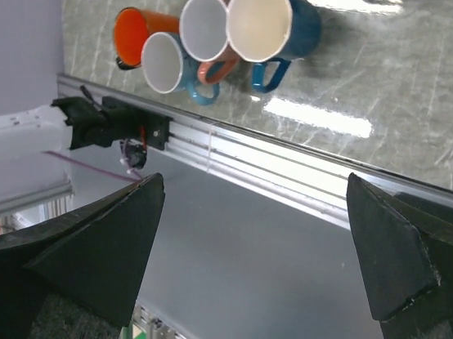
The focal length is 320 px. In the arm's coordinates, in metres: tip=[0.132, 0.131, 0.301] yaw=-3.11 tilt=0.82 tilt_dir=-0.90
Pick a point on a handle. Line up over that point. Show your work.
Handle: at (259, 67)
Spot straight below the gripper: (394, 106)
Offset right in the image ≈ -0.127 m
Offset up in the image ≈ 0.047 m
Image right, in the arm's axes = (cos(yaw), sin(yaw)) = (cos(-3.11), sin(-3.11)) = (-1.000, -0.032)
Image up, in the arm's axes = (-sin(yaw), cos(yaw)) = (0.032, -1.000)
Move = offset right × image right + offset up × image up = -0.127 × (-1.000, -0.032) + 0.047 × (0.032, -1.000) = (0.129, -0.043) m
New position = tip + move = (0.132, 0.131) + (0.129, -0.043) = (0.261, 0.088) m
Distance to move = √(0.129² + (-0.043)²) = 0.136 m
Lined up to begin with (within 0.02 m)? 0.136 ≥ 0.02, so no
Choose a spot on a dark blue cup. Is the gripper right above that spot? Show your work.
Dark blue cup: at (273, 24)
Spot straight below the gripper: (394, 106)
Offset right in the image ≈ -0.110 m
Offset up in the image ≈ 0.092 m
Image right, in the arm's axes = (cos(yaw), sin(yaw)) = (cos(-3.11), sin(-3.11)) = (-1.000, -0.032)
Image up, in the arm's axes = (-sin(yaw), cos(yaw)) = (0.032, -1.000)
Move = offset right × image right + offset up × image up = -0.110 × (-1.000, -0.032) + 0.092 × (0.032, -1.000) = (0.113, -0.088) m
New position = tip + move = (0.132, 0.131) + (0.113, -0.088) = (0.245, 0.043) m
Distance to move = √(0.113² + (-0.088)²) = 0.143 m
Lined up (within 0.02 m)? 0.143 ≥ 0.02, so no
